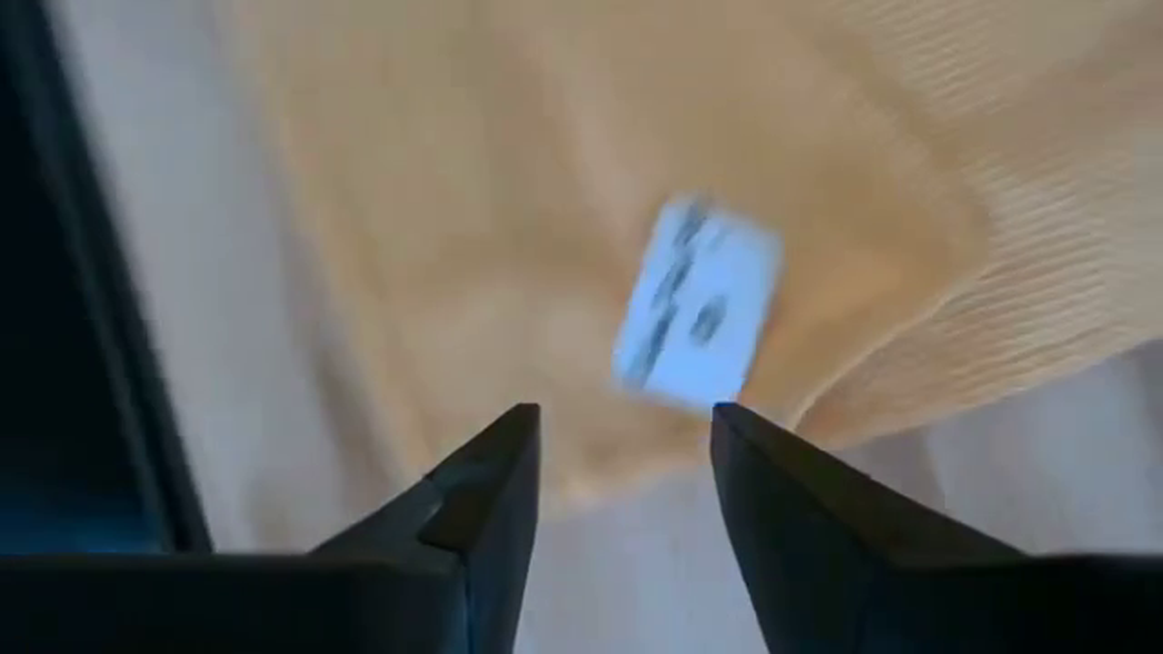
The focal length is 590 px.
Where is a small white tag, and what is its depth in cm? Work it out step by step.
Pixel: (713, 264)
Edges: (667, 402), (730, 212)
Size in the image = sqrt((730 - 667)**2 + (402 - 212)**2) = 200 px
Real size ~ 5.9 cm
Distance from the camera = focal length * real size / size in the image = 590 * 5.9 / 200 = 17.4 cm
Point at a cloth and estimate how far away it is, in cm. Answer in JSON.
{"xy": [495, 126], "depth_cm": 17.8}
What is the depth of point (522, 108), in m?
0.177
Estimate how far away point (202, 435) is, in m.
0.195
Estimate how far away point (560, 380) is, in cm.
18.0
